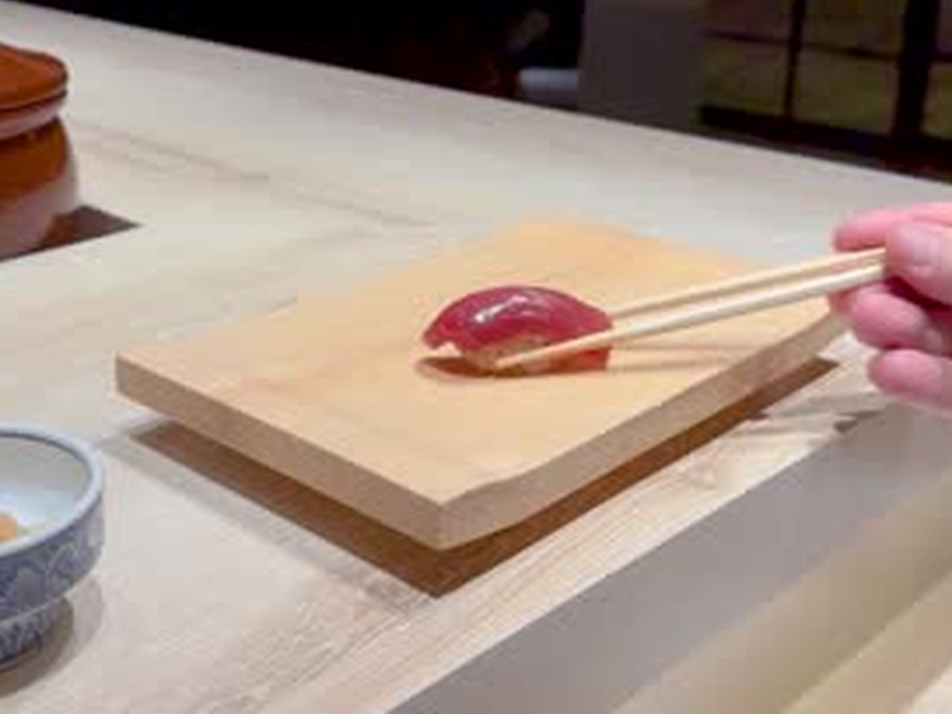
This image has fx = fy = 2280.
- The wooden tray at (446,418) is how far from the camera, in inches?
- Approx. 32.3 in
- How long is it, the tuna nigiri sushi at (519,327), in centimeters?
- Approx. 6.9 cm
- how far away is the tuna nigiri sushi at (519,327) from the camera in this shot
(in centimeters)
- Approx. 85.2 cm
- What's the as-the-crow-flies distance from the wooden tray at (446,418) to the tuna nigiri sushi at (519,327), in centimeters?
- Approx. 5.3 cm
